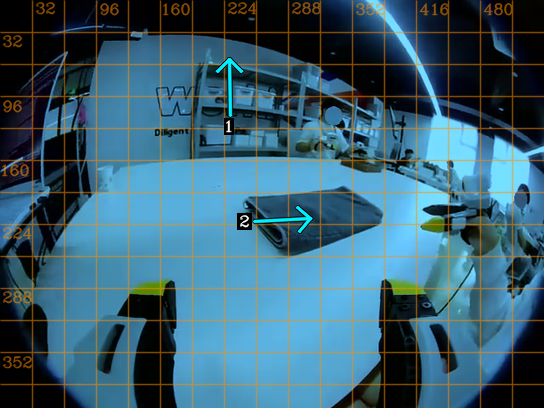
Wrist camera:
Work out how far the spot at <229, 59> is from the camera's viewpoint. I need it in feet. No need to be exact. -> About 7ft from the camera.
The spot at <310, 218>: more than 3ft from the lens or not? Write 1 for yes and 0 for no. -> 0
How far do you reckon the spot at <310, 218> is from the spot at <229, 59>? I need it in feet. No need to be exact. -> The distance is about 10ft.
